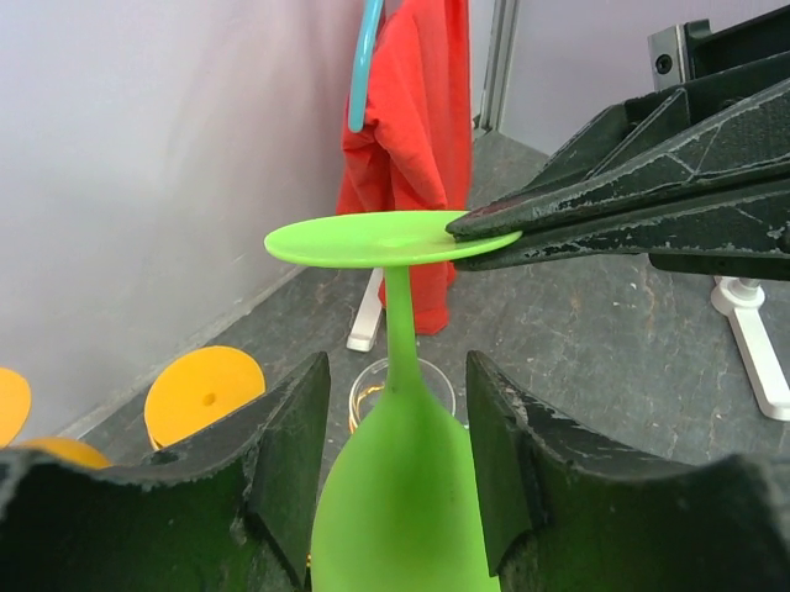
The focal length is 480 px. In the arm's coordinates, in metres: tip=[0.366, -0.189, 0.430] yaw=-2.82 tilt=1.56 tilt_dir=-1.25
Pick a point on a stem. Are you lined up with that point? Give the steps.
Stem: at (401, 344)
Spot straight below the gripper: (394, 357)
Offset right in the image ≈ 0.002 m
Offset up in the image ≈ 0.003 m
Image right, in the arm's axes = (cos(yaw), sin(yaw)) = (cos(-2.82), sin(-2.82)) = (-0.949, -0.316)
Image up, in the arm's axes = (-sin(yaw), cos(yaw)) = (0.316, -0.949)
Move = offset right × image right + offset up × image up = 0.002 × (-0.949, -0.316) + 0.003 × (0.316, -0.949) = (-0.001, -0.003) m
Goal = tip + move = (0.366, -0.189) + (-0.001, -0.003) = (0.365, -0.192) m
Length of the move = √((-0.001)² + (-0.003)²) = 0.003 m
Lined up (within 0.02 m)? 0.003 < 0.02, so yes
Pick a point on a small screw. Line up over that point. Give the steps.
Small screw: at (664, 62)
Spot straight below the gripper: (394, 357)
Offset right in the image ≈ 0.089 m
Offset up in the image ≈ 0.076 m
Image right, in the arm's axes = (cos(yaw), sin(yaw)) = (cos(-2.82), sin(-2.82)) = (-0.949, -0.316)
Image up, in the arm's axes = (-sin(yaw), cos(yaw)) = (0.316, -0.949)
Move = offset right × image right + offset up × image up = 0.089 × (-0.949, -0.316) + 0.076 × (0.316, -0.949) = (-0.060, -0.100) m
Goal = tip + move = (0.366, -0.189) + (-0.060, -0.100) = (0.306, -0.289) m
Length of the move = √((-0.060)² + (-0.100)²) = 0.117 m
Lined up before the move (within 0.02 m)? 0.117 ≥ 0.02, so no
